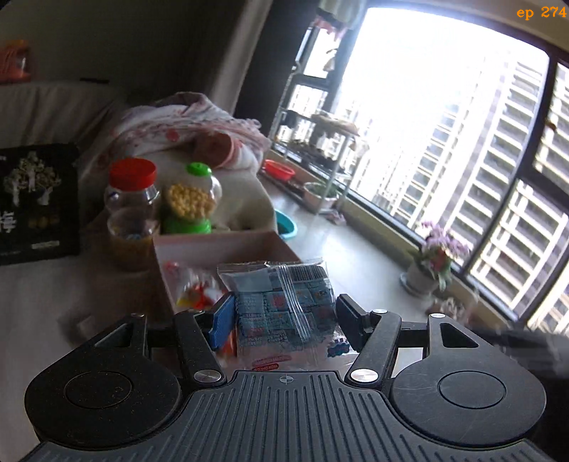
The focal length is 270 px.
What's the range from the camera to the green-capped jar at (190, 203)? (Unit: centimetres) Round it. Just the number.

37

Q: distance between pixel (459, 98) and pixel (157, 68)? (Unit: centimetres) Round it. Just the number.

233

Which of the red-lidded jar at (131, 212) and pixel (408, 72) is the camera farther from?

pixel (408, 72)

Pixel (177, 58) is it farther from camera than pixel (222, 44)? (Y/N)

Y

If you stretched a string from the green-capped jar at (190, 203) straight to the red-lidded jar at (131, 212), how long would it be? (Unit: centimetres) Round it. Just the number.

9

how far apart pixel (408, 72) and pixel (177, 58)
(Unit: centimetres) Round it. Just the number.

218

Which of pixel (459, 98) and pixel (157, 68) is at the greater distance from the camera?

pixel (459, 98)

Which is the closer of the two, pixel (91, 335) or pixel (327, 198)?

pixel (91, 335)

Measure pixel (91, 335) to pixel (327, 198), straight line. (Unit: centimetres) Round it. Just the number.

230

